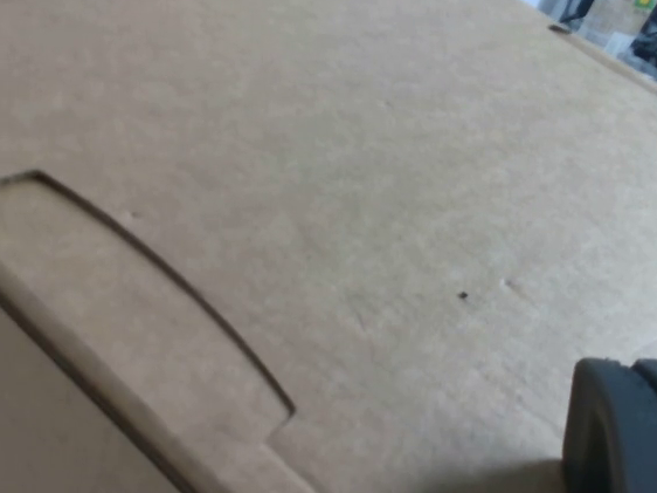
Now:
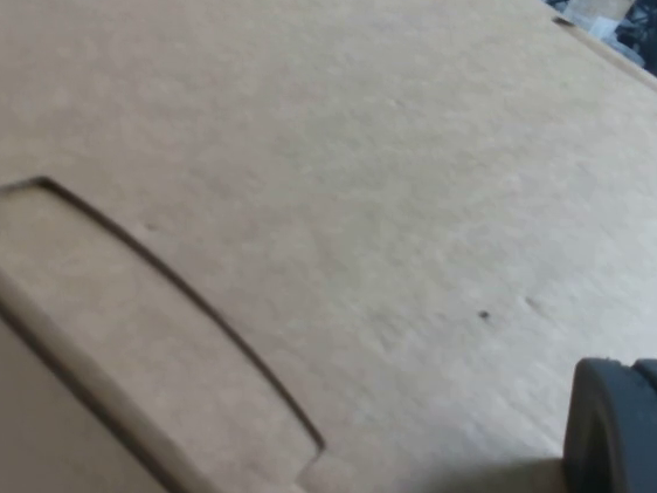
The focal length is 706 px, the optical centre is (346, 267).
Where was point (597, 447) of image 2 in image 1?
on the gripper
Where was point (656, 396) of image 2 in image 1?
on the gripper
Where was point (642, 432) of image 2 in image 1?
on the gripper
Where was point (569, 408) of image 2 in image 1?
on the gripper
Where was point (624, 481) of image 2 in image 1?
on the gripper
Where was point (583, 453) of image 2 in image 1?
on the gripper
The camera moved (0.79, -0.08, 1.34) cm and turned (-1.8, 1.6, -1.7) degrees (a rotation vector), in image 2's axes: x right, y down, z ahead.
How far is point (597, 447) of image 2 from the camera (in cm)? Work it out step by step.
Match in image 1: it moves with the camera, so can't triangulate
Depth by eye ~ 9.3 cm
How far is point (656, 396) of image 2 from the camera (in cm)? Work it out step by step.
Match in image 1: it moves with the camera, so can't triangulate
Depth by eye ~ 10.1 cm
